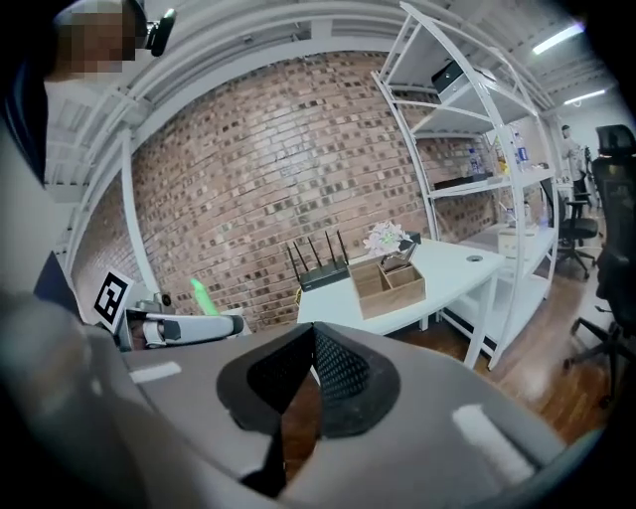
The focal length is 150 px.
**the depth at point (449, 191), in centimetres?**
60.6 centimetres

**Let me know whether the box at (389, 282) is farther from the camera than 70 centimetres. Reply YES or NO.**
NO

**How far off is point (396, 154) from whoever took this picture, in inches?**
31.1 inches

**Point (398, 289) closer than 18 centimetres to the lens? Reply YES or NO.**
NO

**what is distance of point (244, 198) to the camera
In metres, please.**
0.836 metres

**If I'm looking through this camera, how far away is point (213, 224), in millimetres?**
861 millimetres

